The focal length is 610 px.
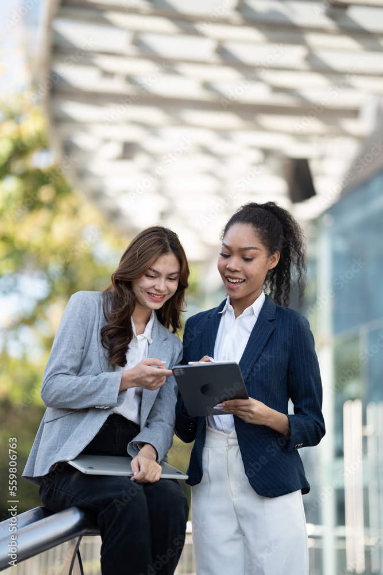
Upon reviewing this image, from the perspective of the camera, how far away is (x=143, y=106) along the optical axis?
6812mm

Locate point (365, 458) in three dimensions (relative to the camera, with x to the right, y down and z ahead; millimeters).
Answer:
(1899, 1865, 6703)

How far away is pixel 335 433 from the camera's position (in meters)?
7.59

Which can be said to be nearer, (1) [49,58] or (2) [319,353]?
(1) [49,58]

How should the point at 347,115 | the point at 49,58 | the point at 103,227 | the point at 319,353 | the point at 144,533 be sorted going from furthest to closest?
the point at 103,227, the point at 319,353, the point at 347,115, the point at 49,58, the point at 144,533

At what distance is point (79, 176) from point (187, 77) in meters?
3.10

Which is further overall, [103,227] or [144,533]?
[103,227]

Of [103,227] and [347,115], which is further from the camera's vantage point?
[103,227]

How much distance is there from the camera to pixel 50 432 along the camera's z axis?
2.28 m

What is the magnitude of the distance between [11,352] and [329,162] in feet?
26.9

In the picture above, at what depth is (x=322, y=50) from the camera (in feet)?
19.1

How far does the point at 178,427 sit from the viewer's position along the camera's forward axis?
8.37 ft

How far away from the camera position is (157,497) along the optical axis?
2.18m

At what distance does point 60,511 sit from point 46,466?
0.54 ft

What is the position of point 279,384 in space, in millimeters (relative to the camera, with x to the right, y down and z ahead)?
(343, 378, 2396)

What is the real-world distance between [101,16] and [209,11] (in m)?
0.93

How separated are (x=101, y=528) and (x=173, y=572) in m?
0.30

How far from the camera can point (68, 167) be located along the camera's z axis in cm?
846

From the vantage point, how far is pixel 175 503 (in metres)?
2.18

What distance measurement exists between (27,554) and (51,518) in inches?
5.5

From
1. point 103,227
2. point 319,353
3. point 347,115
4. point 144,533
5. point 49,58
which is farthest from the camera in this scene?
point 103,227

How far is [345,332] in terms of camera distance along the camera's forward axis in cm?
761

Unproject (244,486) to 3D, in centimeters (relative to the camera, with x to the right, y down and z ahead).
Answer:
(20, 75, 232)
